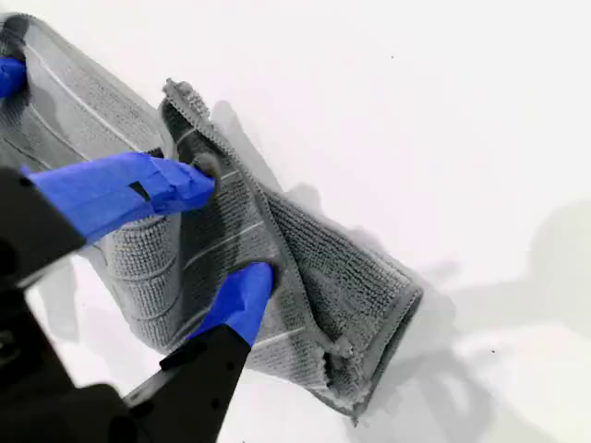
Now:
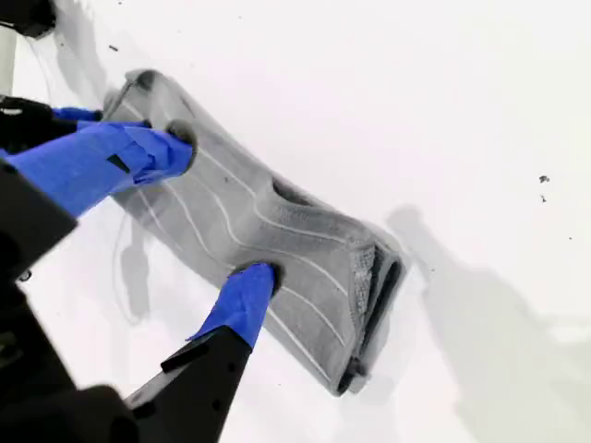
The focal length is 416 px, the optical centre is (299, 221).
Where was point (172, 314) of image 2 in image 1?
[98, 330]
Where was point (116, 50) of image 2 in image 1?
out of view
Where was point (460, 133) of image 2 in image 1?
[561, 174]
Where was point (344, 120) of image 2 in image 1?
[373, 121]
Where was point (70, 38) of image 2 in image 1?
out of view
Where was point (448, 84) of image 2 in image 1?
[556, 97]
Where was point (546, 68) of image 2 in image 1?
out of view
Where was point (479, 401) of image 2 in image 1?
out of view
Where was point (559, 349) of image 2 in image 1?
out of view
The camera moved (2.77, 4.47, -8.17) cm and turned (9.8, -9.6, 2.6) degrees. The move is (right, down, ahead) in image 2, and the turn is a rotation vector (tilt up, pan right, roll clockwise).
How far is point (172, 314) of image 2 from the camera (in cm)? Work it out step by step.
In image 1: (98, 330)
Lens distortion: small
Without the rotation = (98, 330) rotated by (-9.8, 9.6, -2.6) degrees = (176, 408)
Shift in y = 408 − 314 = 94 px
Pixels from centre = 408 − 221 = 187 px
Depth = (focal length × move down − pixels from centre × move ahead) / shift = (416 × 4.47 − 187 × (-8.17)) / 94 = (1859.52 − (-1527.79)) / 94 = 3387.31 / 94 = 36.0 cm
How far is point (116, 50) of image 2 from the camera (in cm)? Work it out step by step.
In image 1: out of view, so can't triangulate
Depth ≈ 37.0 cm
